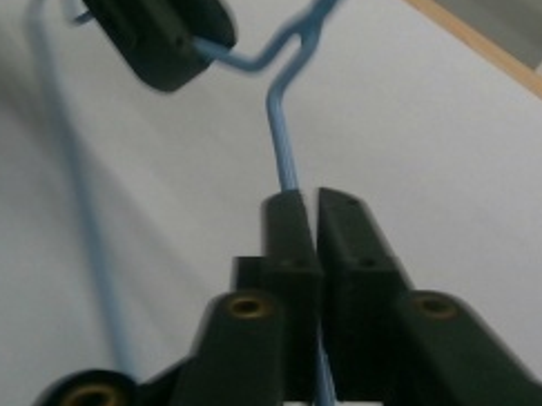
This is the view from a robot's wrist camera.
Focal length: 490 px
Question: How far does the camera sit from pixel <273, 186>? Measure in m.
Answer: The camera is 0.250 m from pixel <273, 186>.

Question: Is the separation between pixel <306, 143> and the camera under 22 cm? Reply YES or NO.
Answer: NO

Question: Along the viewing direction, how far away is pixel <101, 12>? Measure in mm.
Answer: 151 mm or so.

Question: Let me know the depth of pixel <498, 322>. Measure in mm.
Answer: It's roughly 232 mm from the lens.

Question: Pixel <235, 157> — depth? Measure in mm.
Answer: Its depth is about 256 mm.

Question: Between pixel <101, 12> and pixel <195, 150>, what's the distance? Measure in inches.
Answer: They're about 4.2 in apart.

